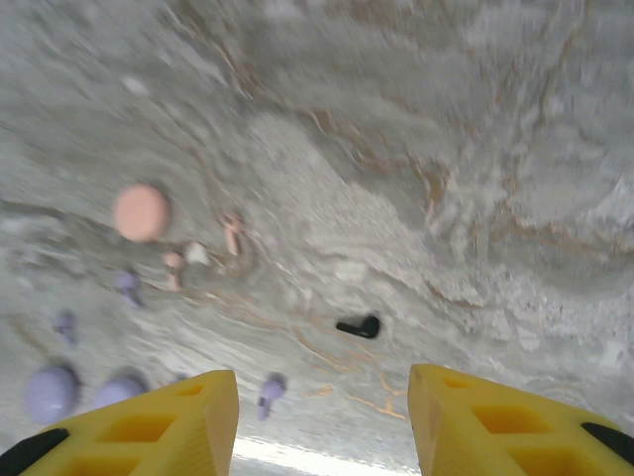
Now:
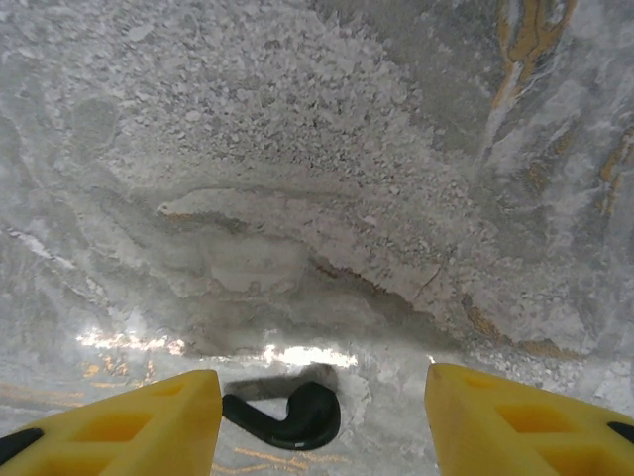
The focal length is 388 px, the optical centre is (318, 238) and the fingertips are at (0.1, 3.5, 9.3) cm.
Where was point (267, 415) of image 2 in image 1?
[353, 327]
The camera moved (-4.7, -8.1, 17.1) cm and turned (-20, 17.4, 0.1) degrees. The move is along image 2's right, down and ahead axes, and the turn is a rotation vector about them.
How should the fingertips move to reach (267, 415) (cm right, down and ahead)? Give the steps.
Match in image 1: (353, 327)
Lens distortion: small
With the camera's turn undone = (353, 327) rotated by (20, -17.4, -0.1) degrees = (233, 189)
Disparity in y = 189 - 415 = -226 px
Pixels from centre = 189 - 238 = -49 px
Depth = (focal length * move down - pixels from centre * move ahead) / disparity = (388 * (-8.1) - (-49) * 17.1) / (-226) = (-3142.8 - (-837.9)) / (-226) = -2304.9 / (-226) = 10.2 cm
Right of the camera = (x - centre x) * depth / focal length = (267 - 318) * 10.2 / 388 = -1.3 cm
Down from the camera = (y - centre y) * depth / focal length = (415 - 238) * 10.2 / 388 = 4.7 cm
Offset = (right, down, depth) - fingertips = (-1.3, 4.7, 10.2) - (0.1, 3.5, 9.3) = (-1.4, 1.2, 0.9) cm
Between the fingers? maybe
